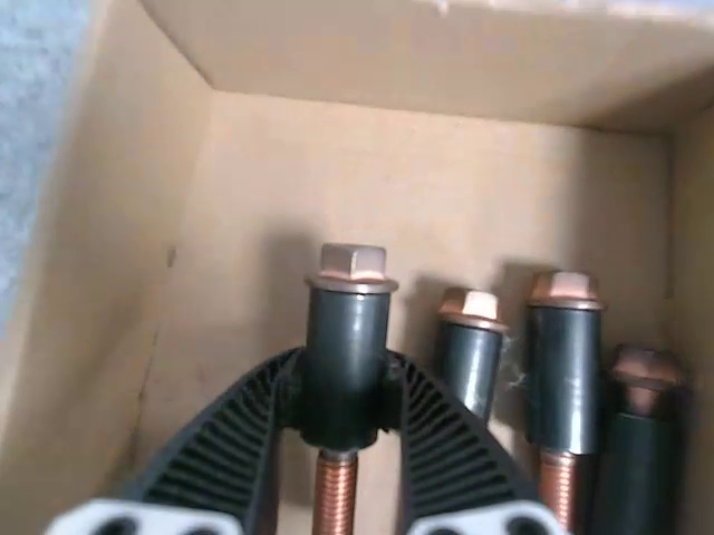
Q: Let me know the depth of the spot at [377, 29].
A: 11.5 cm.
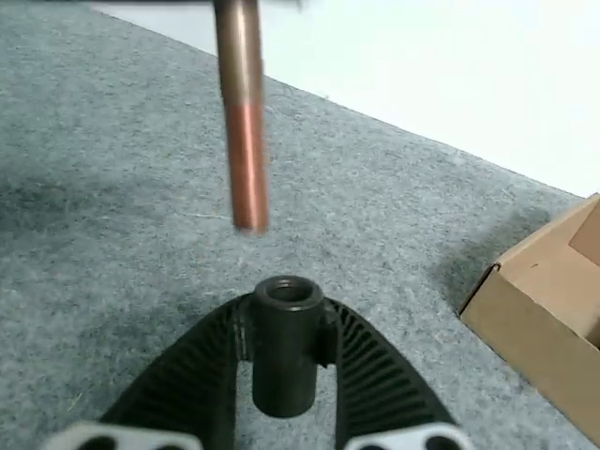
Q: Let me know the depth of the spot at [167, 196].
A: 30.3 cm.
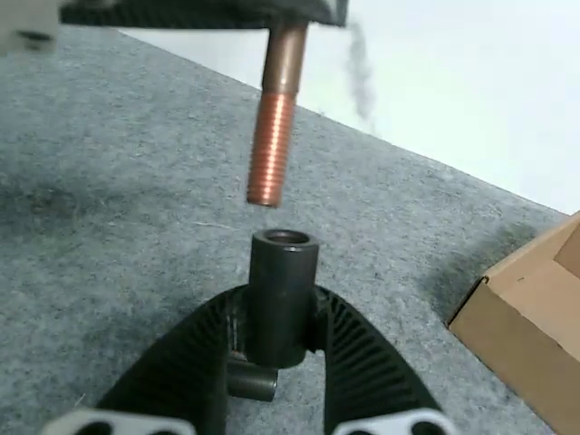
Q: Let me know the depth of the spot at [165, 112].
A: 41.4 cm.
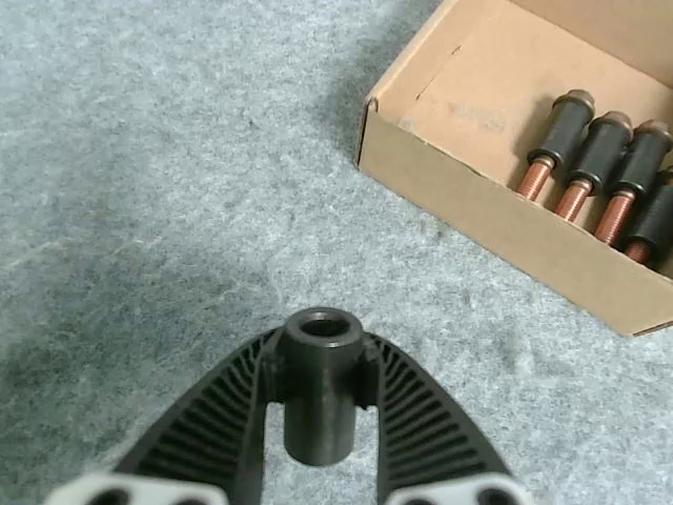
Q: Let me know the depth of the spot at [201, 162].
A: 22.8 cm.
